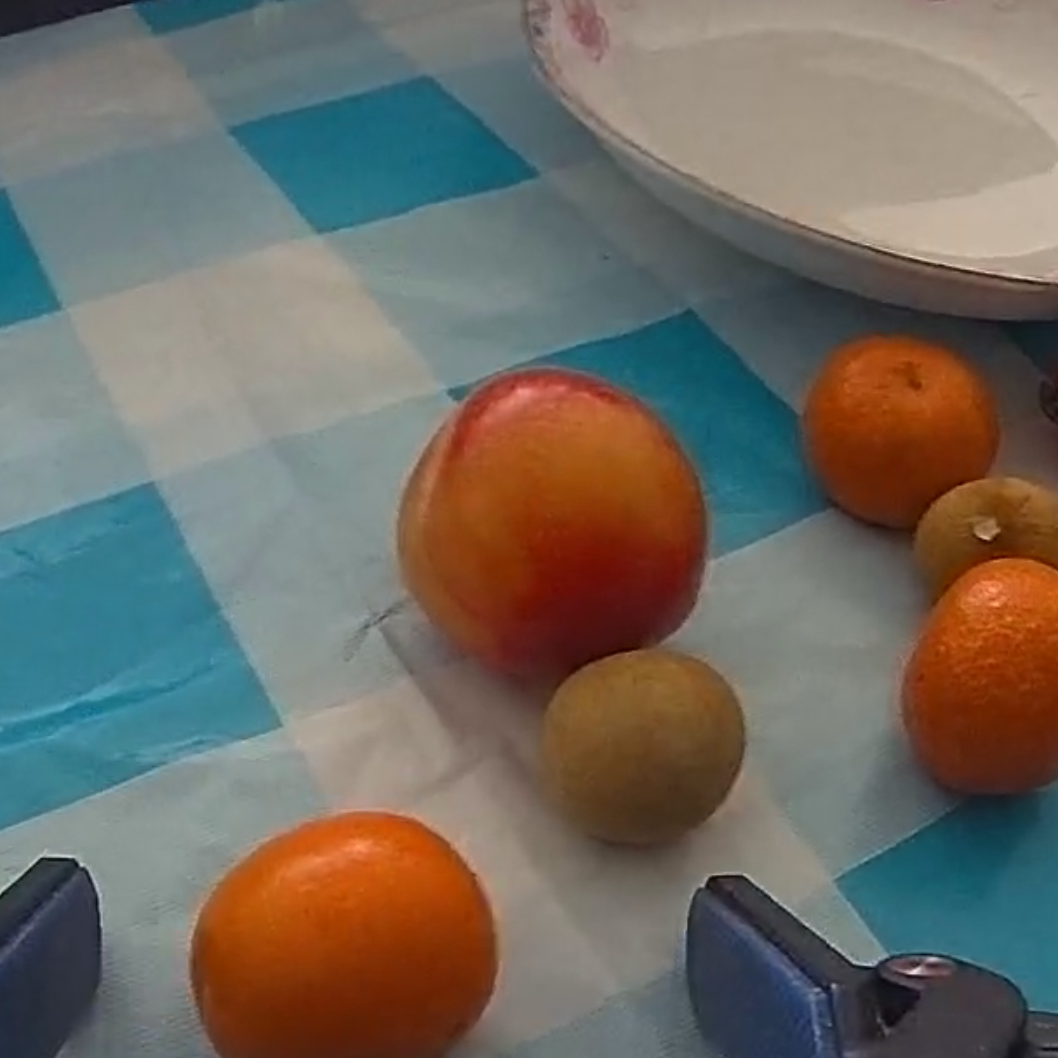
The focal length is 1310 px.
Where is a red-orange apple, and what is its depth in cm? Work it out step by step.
Position in the image: (549, 514)
Endpoints: (439, 428), (672, 629)
Apparent span = √((672 - 439)² + (629 - 428)²) = 308 px
Real span ≈ 4.0 cm
Depth = focal length × real span / apparent span = 1310 × 4.0 / 308 = 17.0 cm
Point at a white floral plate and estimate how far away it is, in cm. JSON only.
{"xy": [907, 112], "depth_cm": 27.7}
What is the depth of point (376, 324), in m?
0.236
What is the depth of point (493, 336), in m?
0.234
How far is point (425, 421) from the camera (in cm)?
21.8
